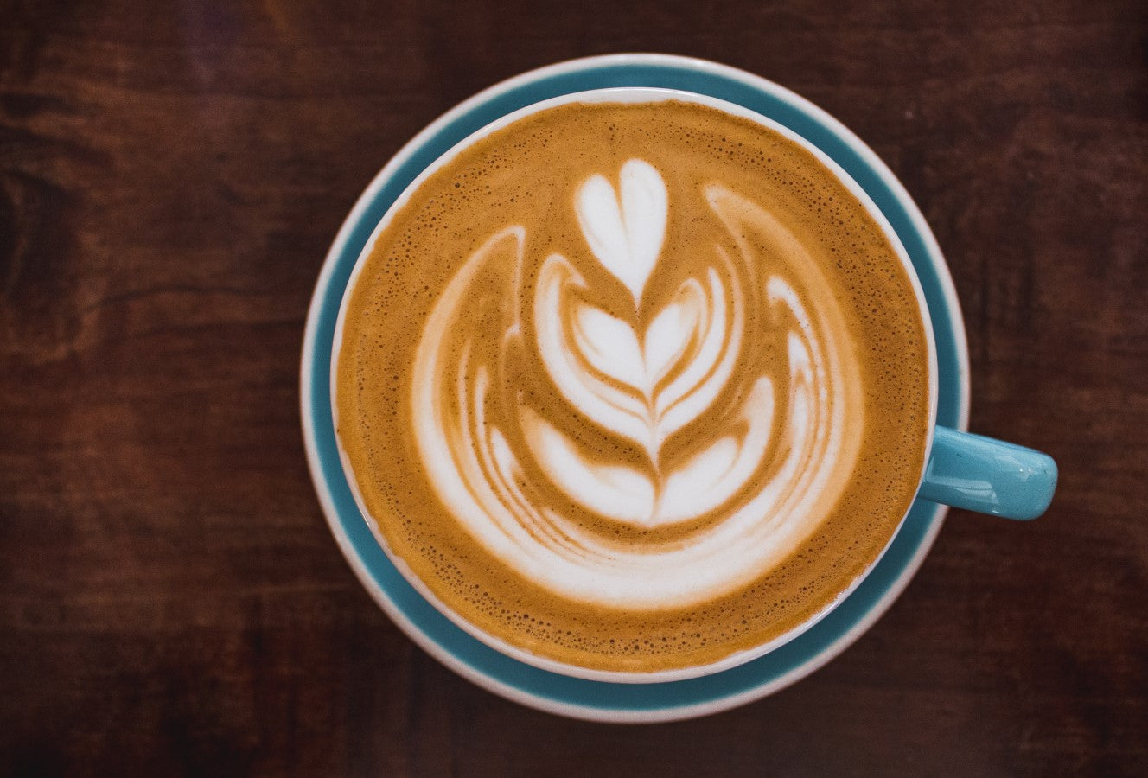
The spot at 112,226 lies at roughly 0.24 m from the camera.
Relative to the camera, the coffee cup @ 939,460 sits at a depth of 0.20 m.
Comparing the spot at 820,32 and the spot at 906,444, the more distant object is the spot at 820,32.
